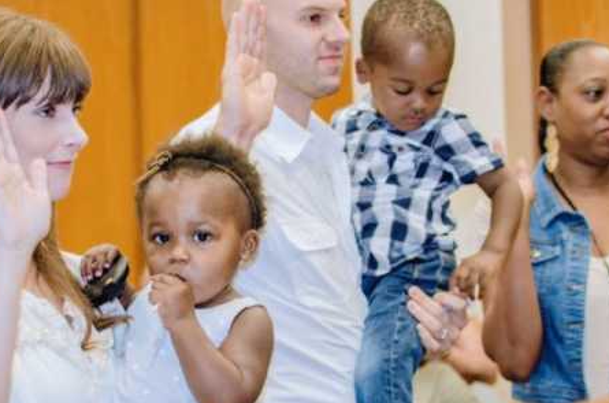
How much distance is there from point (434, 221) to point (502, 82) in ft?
8.67

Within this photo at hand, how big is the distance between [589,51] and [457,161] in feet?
2.53

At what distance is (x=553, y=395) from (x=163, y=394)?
1568 mm

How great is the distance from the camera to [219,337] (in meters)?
2.22

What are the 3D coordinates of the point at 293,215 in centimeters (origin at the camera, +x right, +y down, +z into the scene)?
(-2, 3, 275)

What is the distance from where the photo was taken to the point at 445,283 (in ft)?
10.1

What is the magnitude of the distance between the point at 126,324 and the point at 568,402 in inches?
62.0

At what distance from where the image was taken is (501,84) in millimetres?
5578

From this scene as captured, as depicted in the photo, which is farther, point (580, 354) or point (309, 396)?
point (580, 354)

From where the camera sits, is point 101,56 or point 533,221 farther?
point 101,56

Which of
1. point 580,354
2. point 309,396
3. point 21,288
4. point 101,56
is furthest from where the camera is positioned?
point 101,56

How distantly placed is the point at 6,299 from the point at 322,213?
4.27 feet

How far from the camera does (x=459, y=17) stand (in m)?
5.64

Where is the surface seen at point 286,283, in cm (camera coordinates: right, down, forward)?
(-3, 15, 273)

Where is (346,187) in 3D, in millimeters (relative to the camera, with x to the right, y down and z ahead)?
(84, -28, 2953)

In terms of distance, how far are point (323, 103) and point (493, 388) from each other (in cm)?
144

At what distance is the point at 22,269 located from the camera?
63.7 inches

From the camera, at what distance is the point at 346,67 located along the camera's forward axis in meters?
6.15

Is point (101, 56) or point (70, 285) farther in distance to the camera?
point (101, 56)

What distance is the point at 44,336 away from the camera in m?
1.83

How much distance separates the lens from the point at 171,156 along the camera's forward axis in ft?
7.55

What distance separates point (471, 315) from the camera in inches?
221

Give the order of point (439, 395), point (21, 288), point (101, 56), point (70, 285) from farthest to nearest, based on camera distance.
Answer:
point (101, 56) > point (439, 395) > point (70, 285) > point (21, 288)
